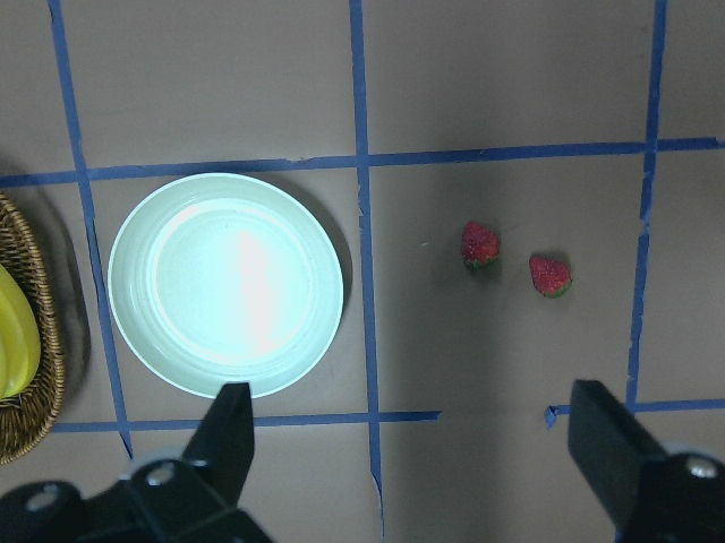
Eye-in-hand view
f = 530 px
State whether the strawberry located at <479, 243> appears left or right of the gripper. Right.
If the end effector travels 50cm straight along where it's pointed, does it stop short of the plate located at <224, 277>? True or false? False.
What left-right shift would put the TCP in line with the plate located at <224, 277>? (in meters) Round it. Left by 0.15m.
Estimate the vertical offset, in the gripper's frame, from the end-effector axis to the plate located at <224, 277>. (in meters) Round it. Down by 0.03m.
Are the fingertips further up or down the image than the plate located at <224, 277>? Down.
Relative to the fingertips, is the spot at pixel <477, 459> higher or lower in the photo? Lower.
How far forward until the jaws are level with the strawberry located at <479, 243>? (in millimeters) 280mm.
